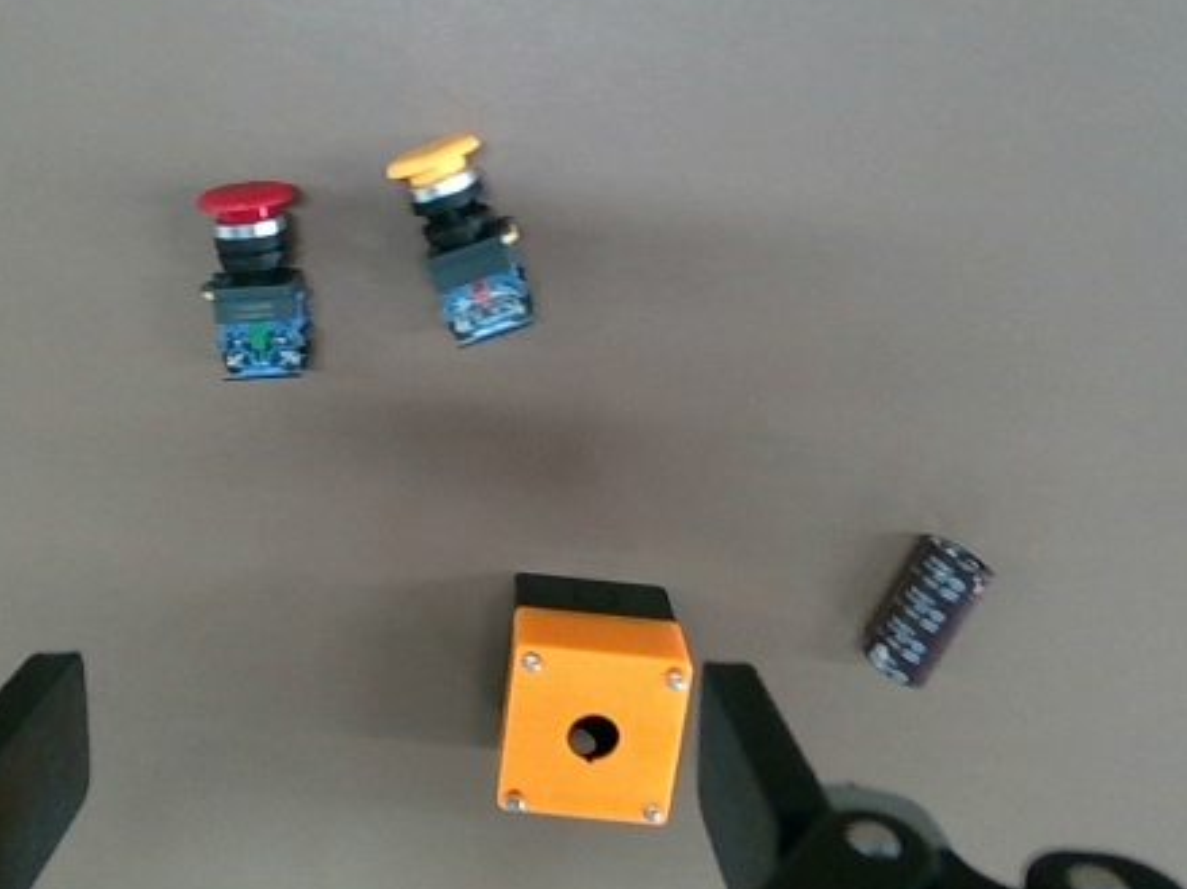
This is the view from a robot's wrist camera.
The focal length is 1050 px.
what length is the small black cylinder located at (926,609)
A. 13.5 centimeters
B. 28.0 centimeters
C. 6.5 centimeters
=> C.
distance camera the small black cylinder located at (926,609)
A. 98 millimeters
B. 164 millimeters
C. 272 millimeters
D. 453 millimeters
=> D.
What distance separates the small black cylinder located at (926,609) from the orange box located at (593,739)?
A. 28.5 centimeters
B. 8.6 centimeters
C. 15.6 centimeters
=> C.
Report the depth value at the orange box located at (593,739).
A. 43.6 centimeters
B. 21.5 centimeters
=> A.
